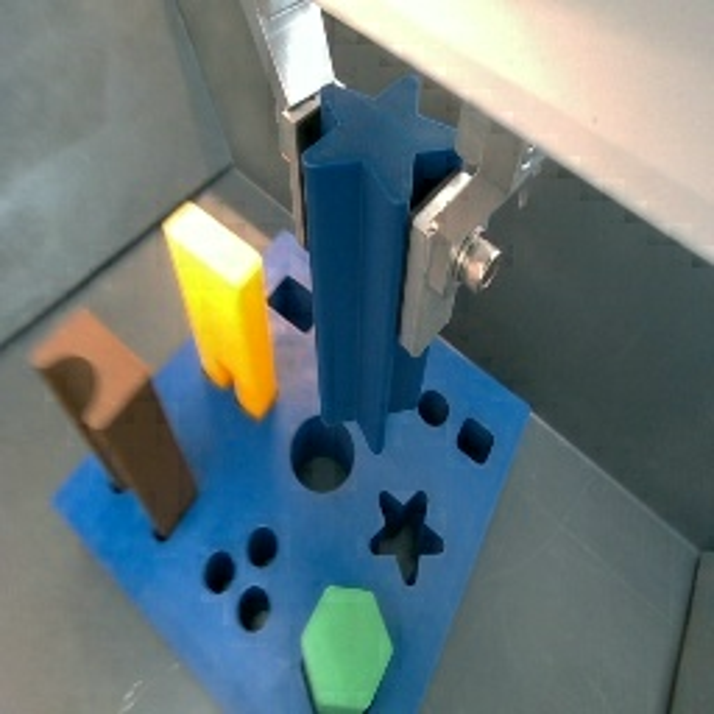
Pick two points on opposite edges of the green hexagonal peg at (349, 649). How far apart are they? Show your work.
True span ≈ 4.0 cm
Edge pixels: (302, 649), (391, 649)
Span in pixels = 391 - 302 = 89 px
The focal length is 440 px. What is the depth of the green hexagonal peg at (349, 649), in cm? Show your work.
Distance = focal length × true span / span in pixels = 440 × 4.0 / 89 = 19.8 cm
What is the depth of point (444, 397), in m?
0.31
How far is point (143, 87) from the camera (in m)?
0.43
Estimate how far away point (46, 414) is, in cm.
34.3
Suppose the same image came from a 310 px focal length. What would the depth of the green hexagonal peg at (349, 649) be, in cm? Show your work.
Distance = focal length × true span / span in pixels = 310 × 4.0 / 89 = 13.9 cm
